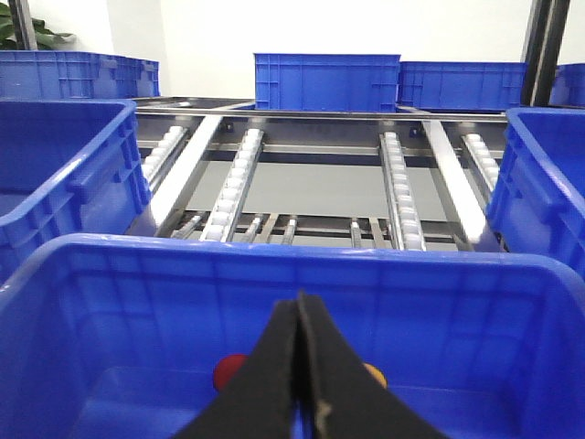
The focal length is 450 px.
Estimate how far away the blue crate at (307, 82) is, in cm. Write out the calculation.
True size ≈ 42.4 cm
Opposite edges: (256, 82), (396, 83)
Size in the image = √((396 − 256)² + (83 − 82)²) = 140 px
Depth = focal length × true size ÷ size in the image = 450 × 42.4 ÷ 140 = 136.3 cm
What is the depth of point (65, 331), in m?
0.40
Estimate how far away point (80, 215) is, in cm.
52.3
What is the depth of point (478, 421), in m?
0.41
